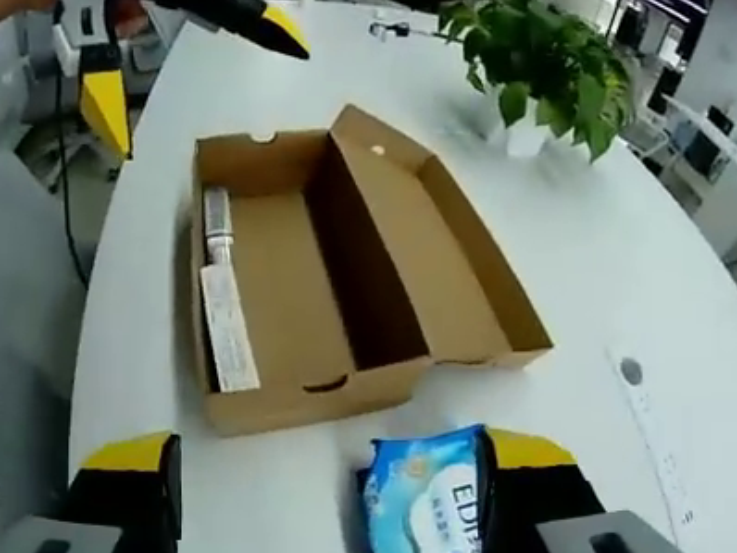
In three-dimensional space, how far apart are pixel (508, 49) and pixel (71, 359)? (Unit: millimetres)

Approx. 696 mm

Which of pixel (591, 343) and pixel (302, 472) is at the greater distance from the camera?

Pixel (591, 343)

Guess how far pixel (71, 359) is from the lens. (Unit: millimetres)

Approx. 304 mm

